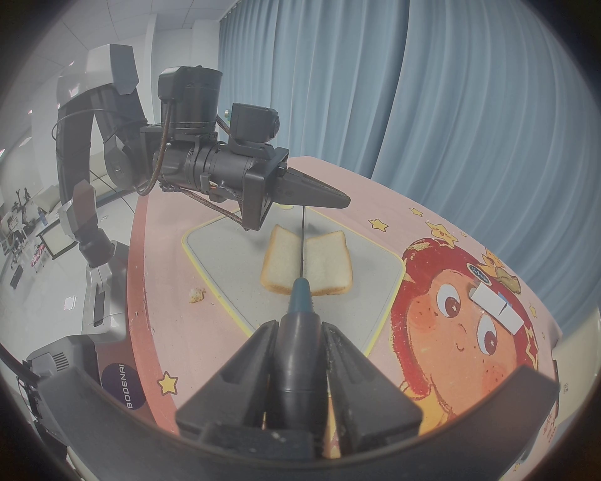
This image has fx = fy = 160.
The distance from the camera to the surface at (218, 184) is 13 cm.
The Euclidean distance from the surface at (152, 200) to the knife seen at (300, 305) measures 40 cm.
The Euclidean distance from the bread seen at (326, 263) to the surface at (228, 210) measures 19 cm.
